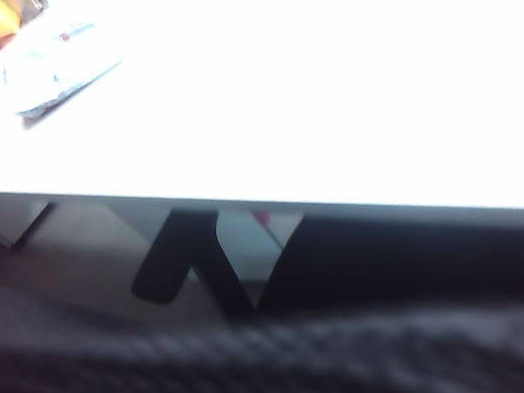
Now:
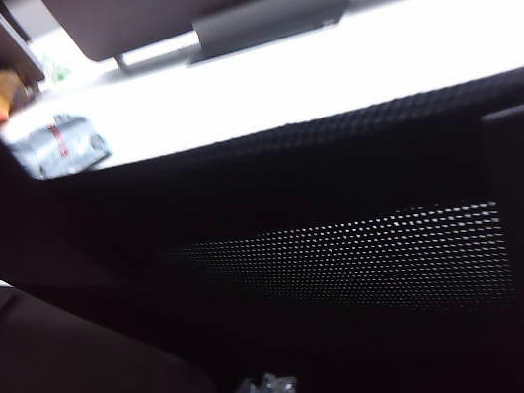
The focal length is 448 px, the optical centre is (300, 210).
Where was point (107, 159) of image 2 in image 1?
[118, 63]
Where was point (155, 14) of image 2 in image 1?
out of view
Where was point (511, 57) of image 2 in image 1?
out of view
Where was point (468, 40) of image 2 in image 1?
out of view
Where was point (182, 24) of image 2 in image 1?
out of view
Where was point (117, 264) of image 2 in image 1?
moved
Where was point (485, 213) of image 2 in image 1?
moved
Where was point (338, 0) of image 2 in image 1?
out of view
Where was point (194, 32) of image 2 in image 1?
out of view
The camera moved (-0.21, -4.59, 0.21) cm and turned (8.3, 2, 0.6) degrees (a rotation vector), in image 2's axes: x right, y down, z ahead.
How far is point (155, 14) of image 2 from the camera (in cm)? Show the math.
In image 1: out of view, so can't triangulate
Depth: about 103.4 cm
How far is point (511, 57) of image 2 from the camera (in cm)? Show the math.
In image 1: out of view, so can't triangulate
Depth: about 52.8 cm
